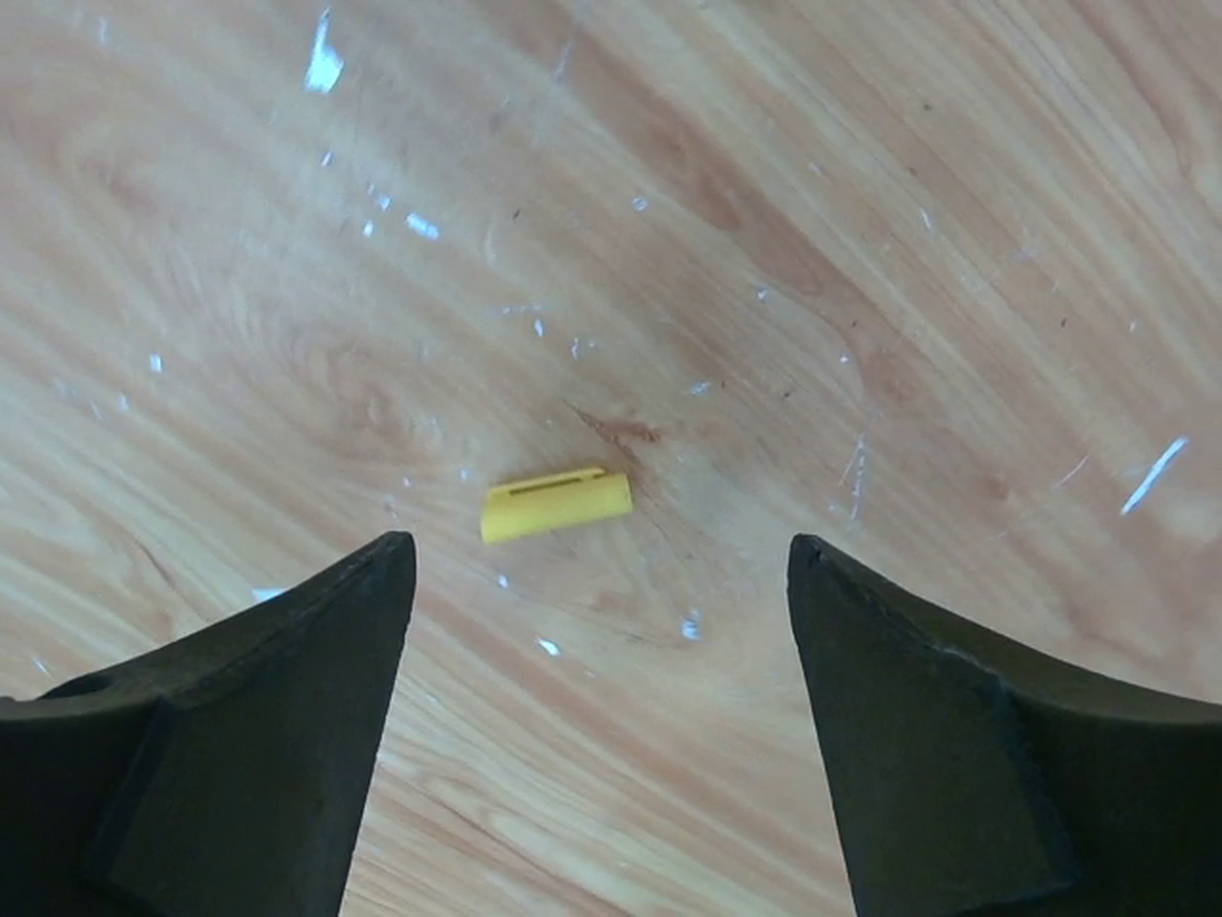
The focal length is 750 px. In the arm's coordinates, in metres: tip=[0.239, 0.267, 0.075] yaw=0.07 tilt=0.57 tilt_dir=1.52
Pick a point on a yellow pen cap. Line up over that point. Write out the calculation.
Yellow pen cap: at (575, 497)
Spot straight below the gripper: (565, 460)
Gap right in the picture ≈ 0.002 m
Gap up in the picture ≈ -0.009 m
Picture right, in the arm's axes = (cos(yaw), sin(yaw)) = (cos(0.07), sin(0.07)) = (0.998, 0.070)
Picture up, in the arm's axes = (-sin(yaw), cos(yaw)) = (-0.070, 0.998)
Move = gap right * picture right + gap up * picture up = 0.002 * (0.998, 0.070) + (-0.009) * (-0.070, 0.998) = (0.003, -0.009) m
Goal = tip + move = (0.239, 0.267) + (0.003, -0.009) = (0.242, 0.258) m
Length of the move = sqrt(0.003^2 + (-0.009)^2) = 0.009 m
Lined up already (within 0.02 m)? 0.009 < 0.02, so yes
